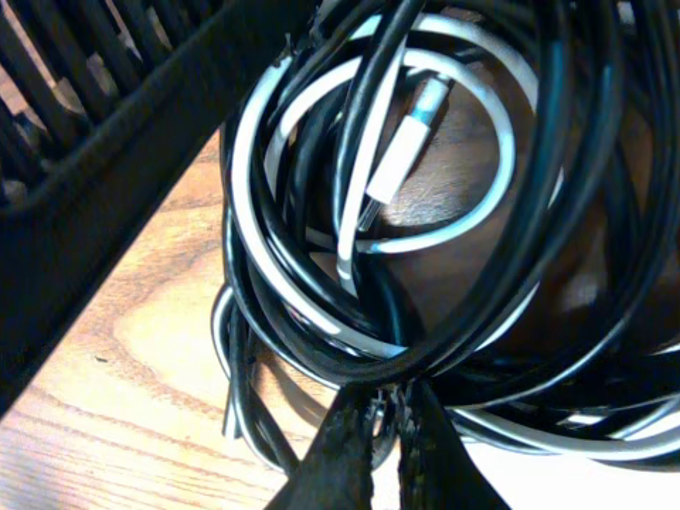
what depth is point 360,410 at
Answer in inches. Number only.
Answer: 3.1
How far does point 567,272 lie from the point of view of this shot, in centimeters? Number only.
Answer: 8.5
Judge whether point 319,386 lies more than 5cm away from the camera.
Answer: Yes.
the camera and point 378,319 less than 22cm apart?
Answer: Yes.
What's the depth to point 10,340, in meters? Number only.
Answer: 0.037
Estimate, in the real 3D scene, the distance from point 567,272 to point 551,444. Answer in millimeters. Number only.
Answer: 32
